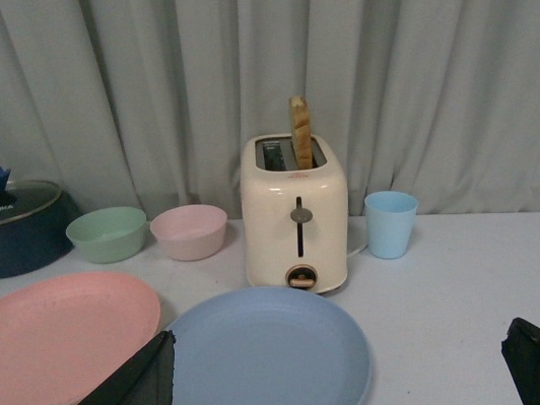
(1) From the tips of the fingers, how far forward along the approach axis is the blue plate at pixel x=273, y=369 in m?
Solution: 0.224
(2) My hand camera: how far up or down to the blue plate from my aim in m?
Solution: down 0.258
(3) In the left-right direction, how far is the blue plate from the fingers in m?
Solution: left 0.027
